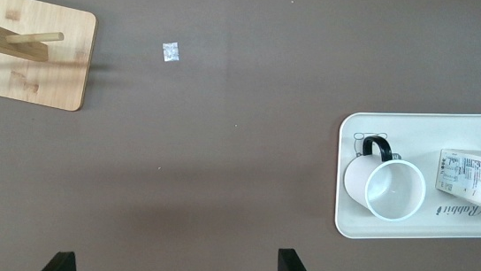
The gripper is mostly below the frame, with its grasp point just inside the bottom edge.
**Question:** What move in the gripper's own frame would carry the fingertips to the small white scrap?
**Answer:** 3.9cm to the left, 15.4cm up, 41.5cm forward

